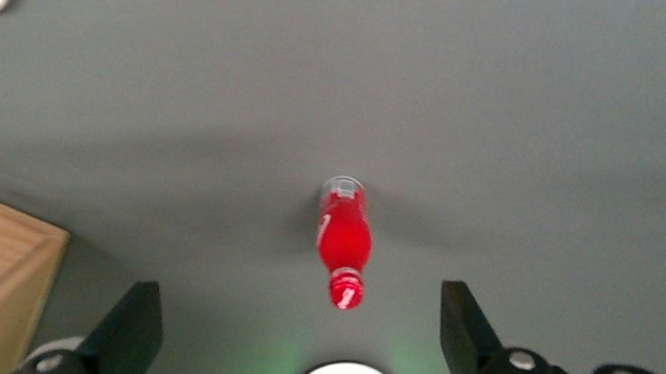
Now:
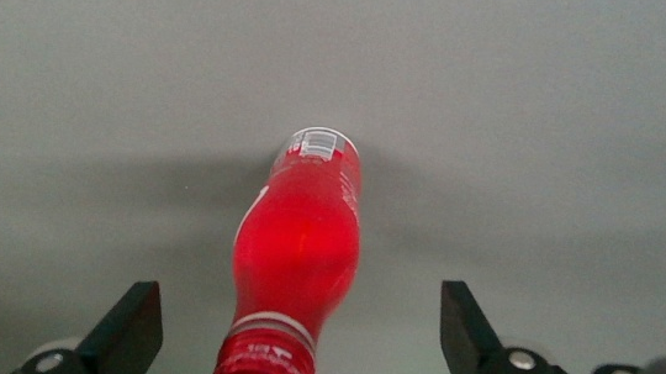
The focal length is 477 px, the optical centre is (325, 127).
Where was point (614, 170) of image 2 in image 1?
[495, 197]
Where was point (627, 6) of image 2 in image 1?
[497, 117]
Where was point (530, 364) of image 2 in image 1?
on the gripper
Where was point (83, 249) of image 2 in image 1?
[206, 246]
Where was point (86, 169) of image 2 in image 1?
[211, 203]
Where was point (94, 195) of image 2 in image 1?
[215, 217]
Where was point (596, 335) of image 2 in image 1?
[489, 284]
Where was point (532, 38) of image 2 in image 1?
[450, 133]
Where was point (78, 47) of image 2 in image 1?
[210, 139]
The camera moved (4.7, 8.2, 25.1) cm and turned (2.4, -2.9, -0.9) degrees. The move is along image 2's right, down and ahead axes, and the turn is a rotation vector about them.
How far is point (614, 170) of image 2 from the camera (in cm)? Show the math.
Same point in image 1: (495, 197)
Lens distortion: small
Without the rotation = (495, 197) rotated by (-2.4, 2.9, 0.9) degrees = (523, 222)
Disparity in x = 523 - 614 = -91 px
Pixels from centre = 523 - 325 = 198 px
Depth = (focal length · move right - pixels from centre · move ahead) / disparity = (477 · 4.7 - 198 · 25.1) / (-91) = (2241.9 - 4969.8) / (-91) = -2727.9 / (-91) = 30.0 cm
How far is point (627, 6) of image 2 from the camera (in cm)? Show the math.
Same point in image 1: (497, 117)
Lens distortion: small
Without the rotation = (497, 117) rotated by (-2.4, 2.9, 0.9) degrees = (525, 140)
Disparity in y = 140 - 6 = 134 px
Pixels from centre = 140 - 127 = 13 px
Depth = (focal length · move down - pixels from centre · move ahead) / disparity = (477 · 8.2 - 13 · 25.1) / 134 = (3911.4 - 326.3) / 134 = 3585.1 / 134 = 26.8 cm
